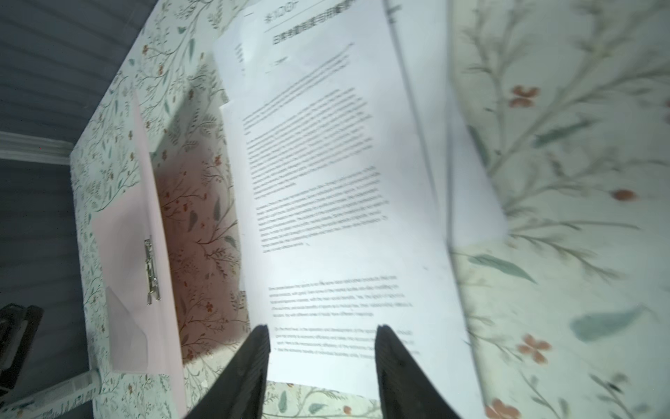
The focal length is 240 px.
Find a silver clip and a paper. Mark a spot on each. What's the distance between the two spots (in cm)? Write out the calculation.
Silver clip: at (152, 285), depth ≈ 37.2 cm
Paper: at (347, 266), depth ≈ 20.4 cm
Gap across the image ≈ 30.0 cm
Depth gap = 37.2 − 20.4 = 16.8 cm
Distance = √(gap across the image² + depth gap²) = √(30.0² + 16.8²) = 34.4 cm
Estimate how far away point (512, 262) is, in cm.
14.4
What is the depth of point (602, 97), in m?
0.124
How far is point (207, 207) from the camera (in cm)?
31.6
